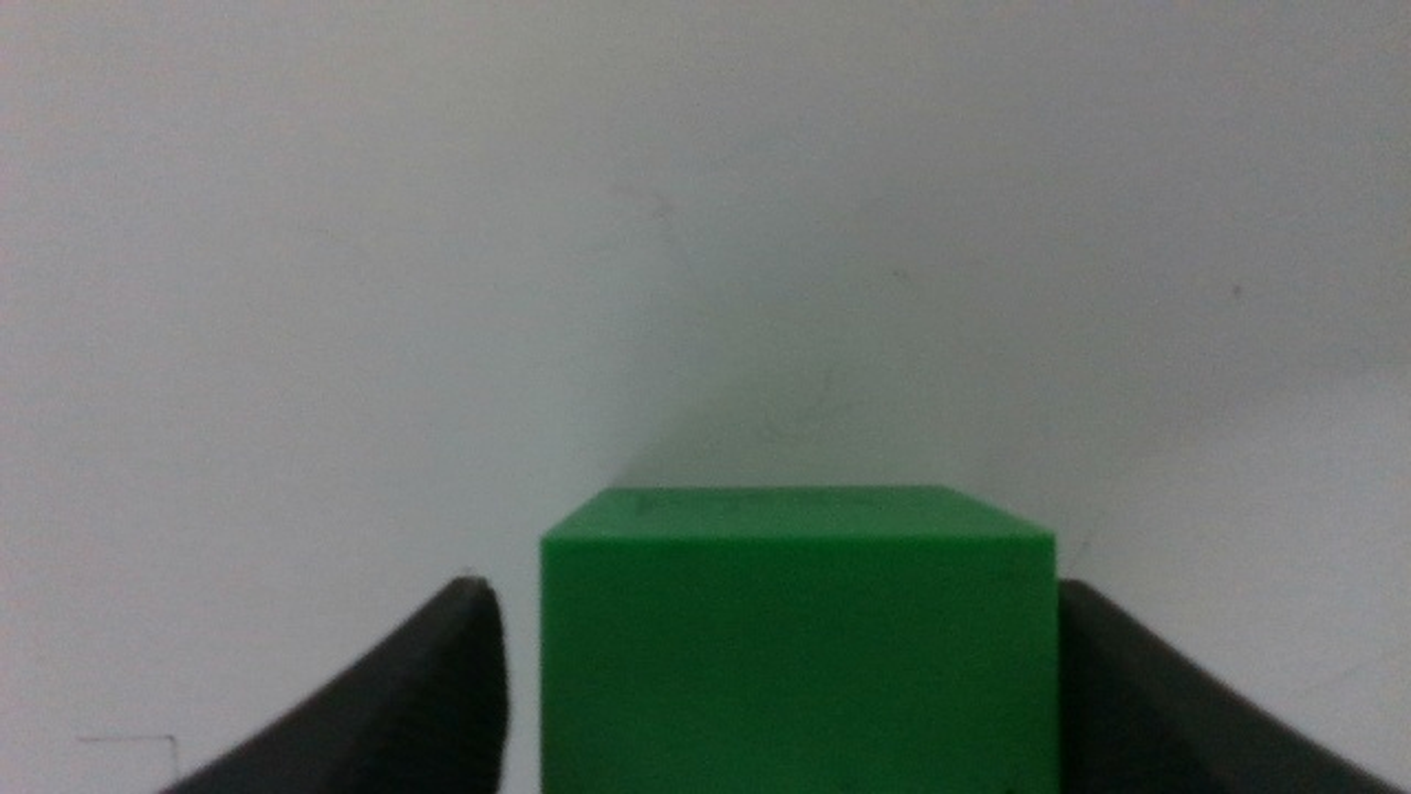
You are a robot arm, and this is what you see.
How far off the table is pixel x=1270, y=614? Its height is 0 millimetres.
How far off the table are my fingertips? I'd estimate 26 millimetres.
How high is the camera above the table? It's 146 millimetres up.
